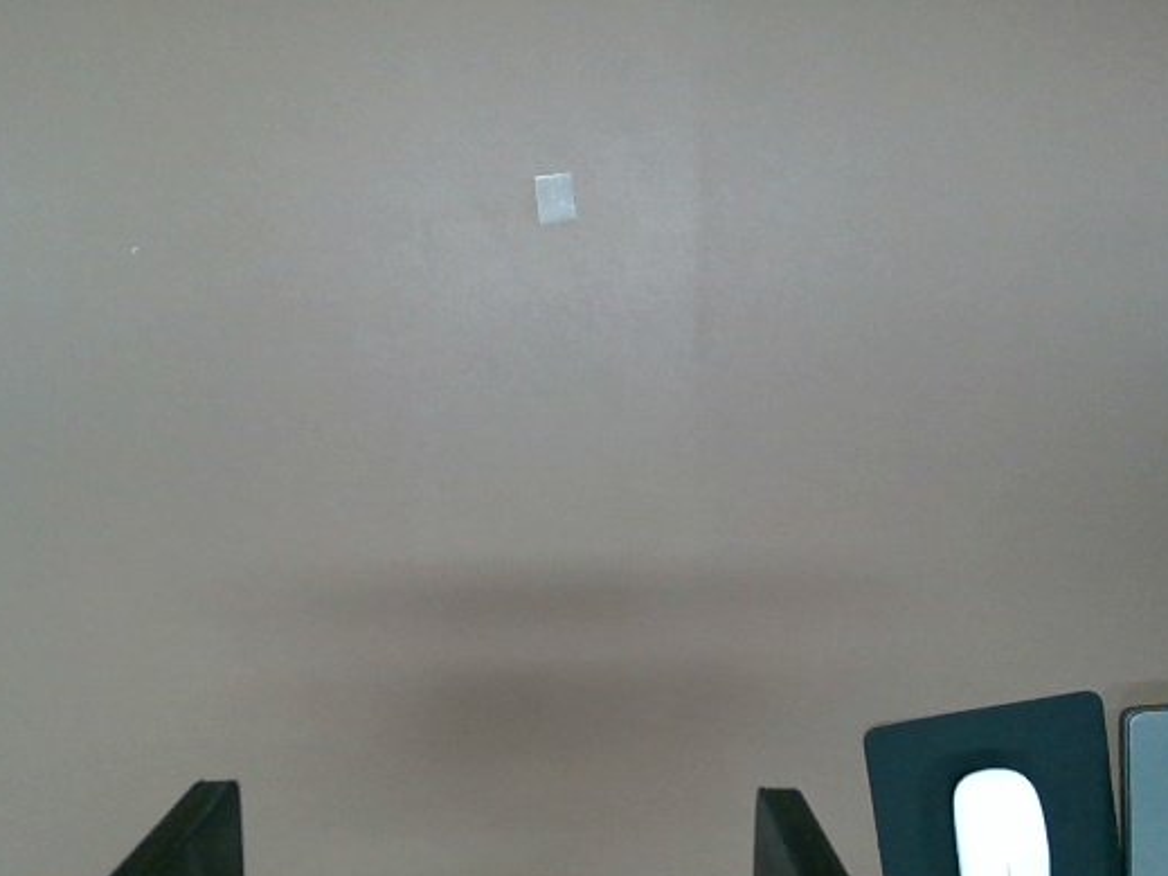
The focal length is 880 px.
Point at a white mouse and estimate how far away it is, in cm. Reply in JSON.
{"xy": [1002, 838], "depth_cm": 57.4}
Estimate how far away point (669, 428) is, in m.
0.573
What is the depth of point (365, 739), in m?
0.604
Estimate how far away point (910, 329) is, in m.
0.560
